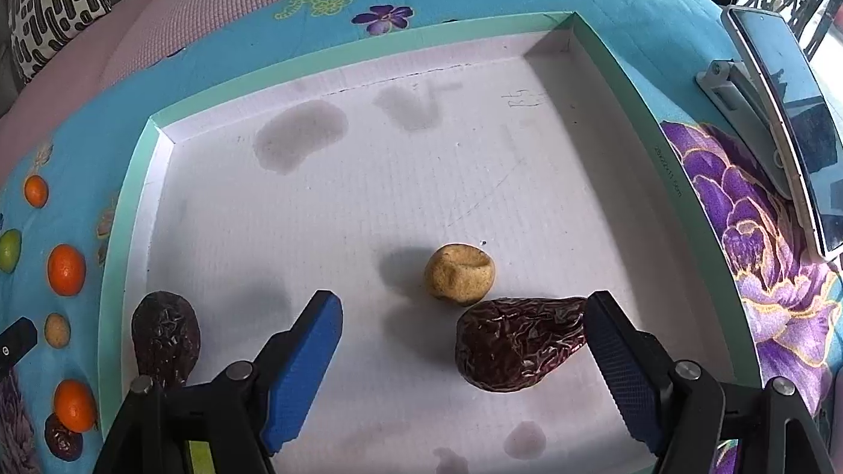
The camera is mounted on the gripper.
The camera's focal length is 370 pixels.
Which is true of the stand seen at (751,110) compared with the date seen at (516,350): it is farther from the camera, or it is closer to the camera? farther
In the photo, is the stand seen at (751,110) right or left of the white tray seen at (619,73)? right
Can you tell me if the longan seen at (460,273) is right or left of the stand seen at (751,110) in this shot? left
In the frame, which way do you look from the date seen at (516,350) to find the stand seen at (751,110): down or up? up
